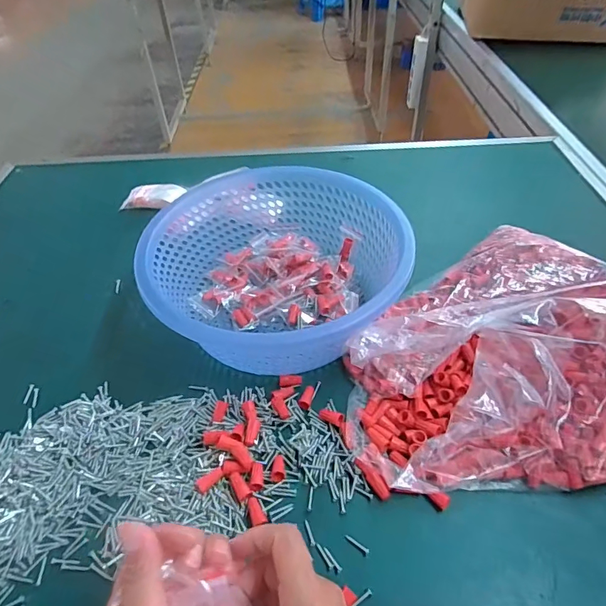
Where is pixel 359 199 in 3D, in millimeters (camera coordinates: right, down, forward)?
(67, -122, 505)

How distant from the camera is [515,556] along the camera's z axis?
0.325 meters

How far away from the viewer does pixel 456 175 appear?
72.6cm

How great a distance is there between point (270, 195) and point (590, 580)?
481mm

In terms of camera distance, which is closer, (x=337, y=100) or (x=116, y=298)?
(x=116, y=298)

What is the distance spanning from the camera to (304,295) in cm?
50.0

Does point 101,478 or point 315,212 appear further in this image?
point 315,212

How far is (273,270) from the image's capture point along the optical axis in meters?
0.522

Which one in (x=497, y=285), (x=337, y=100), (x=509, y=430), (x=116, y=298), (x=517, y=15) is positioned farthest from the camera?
(x=337, y=100)

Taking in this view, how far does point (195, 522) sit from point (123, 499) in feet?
0.228

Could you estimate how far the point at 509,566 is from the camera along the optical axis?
32.1 centimetres

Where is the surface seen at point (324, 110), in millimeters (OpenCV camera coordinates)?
(115, -1018, 2269)

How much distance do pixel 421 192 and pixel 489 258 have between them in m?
0.286

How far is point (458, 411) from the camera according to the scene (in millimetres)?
365

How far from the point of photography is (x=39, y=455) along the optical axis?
384 mm

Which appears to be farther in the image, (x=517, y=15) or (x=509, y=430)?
(x=517, y=15)

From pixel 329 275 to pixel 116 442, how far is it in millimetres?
279

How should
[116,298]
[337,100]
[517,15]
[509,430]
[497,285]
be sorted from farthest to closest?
1. [337,100]
2. [517,15]
3. [116,298]
4. [497,285]
5. [509,430]

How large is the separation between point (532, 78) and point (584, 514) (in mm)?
1203

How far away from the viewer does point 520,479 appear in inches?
14.16

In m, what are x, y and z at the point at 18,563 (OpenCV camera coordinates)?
(-0.220, 0.202, 0.332)

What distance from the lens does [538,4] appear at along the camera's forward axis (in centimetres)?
106.2

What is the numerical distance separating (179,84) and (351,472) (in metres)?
2.703
